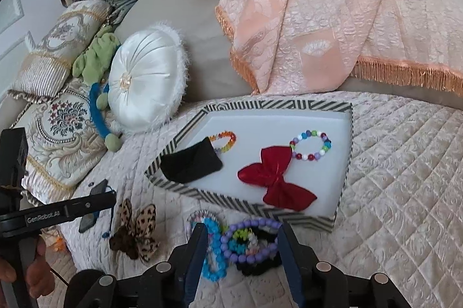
Input: Which has less clearance from the photo's bottom edge, the red bow or the peach throw?
Output: The red bow.
Input: Coming at the black pouch from the same side as the red bow: is that the right or left in the camera image?
Output: Right.
Input: If the black pouch slid steadily rightward across the picture while the peach throw stayed put, would their side-to-side gap shrink at first?
Output: Yes.
Input: If a short strip of tape had to go all the way around its width, which is it more likely to reach around, the black pouch or the white round cushion located at <144, 79>?
Output: The black pouch.
